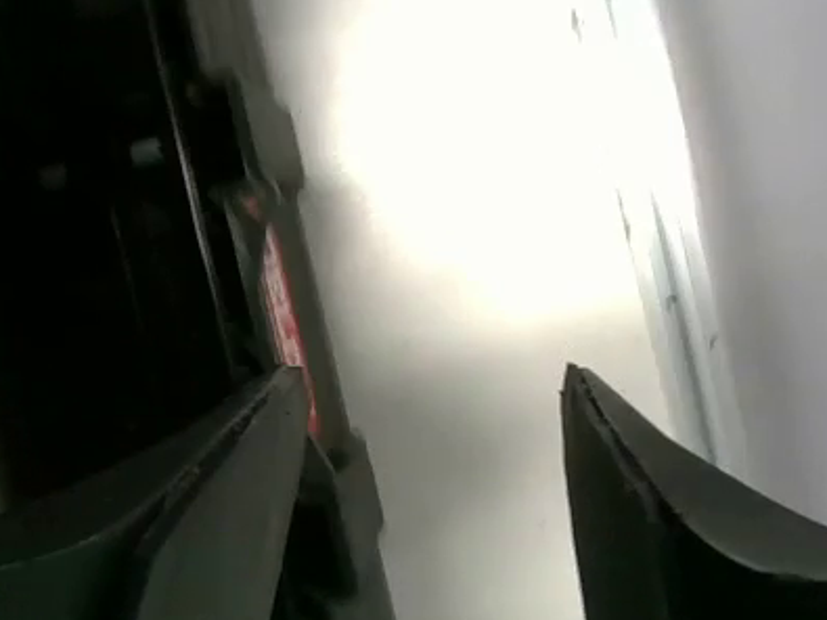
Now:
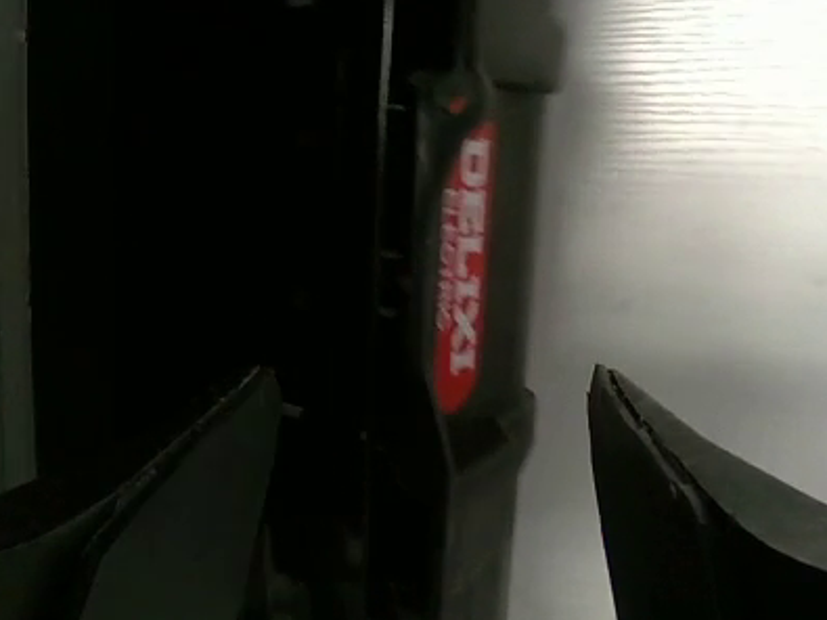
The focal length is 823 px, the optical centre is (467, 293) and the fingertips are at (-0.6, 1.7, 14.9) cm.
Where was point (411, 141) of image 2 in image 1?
[228, 234]
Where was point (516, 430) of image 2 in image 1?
[356, 454]
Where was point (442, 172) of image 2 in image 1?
[257, 259]
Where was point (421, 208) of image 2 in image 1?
[249, 283]
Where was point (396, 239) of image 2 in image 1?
[235, 312]
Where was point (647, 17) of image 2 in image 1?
[348, 129]
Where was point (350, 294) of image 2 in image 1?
[214, 365]
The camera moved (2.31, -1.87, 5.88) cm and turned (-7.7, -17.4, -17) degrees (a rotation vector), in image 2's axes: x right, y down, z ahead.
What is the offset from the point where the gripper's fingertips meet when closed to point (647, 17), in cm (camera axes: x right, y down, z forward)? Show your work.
In image 1: (348, 129)
Lens distortion: small, but the parallax is too slight for a reliable depth
Depth by eye ≈ 31.6 cm
Right of the camera = (x − centre x) × depth / focal length = (647 − 467) × 31.6 / 823 = 6.9 cm
Down from the camera = (y − centre y) × depth / focal length = (17 − 293) × 31.6 / 823 = -10.6 cm
Offset = (right, down, depth) − fingertips = (6.9, -10.6, 31.6) − (-0.6, 1.7, 14.9) = (7.5, -12.3, 16.7) cm
Between the fingers? no
